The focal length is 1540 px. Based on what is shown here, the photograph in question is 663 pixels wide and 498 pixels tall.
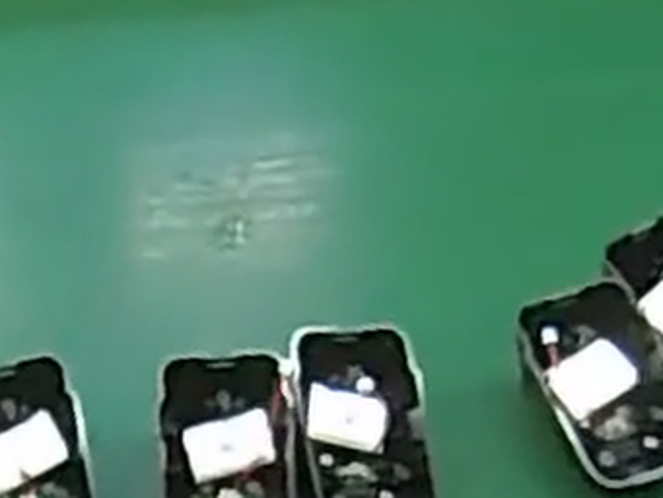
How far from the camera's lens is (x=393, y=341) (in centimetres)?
53.4

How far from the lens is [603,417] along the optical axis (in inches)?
21.23

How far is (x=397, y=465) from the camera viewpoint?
0.521 meters

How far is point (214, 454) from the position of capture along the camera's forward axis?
1.693ft

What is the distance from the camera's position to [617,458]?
0.528m

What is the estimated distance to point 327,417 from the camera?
0.526 metres

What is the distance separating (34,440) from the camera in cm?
52.1

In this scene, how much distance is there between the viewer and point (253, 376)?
20.40 inches

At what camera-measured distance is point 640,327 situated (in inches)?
21.58

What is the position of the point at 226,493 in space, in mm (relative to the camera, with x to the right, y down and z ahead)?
(-35, 81, 514)
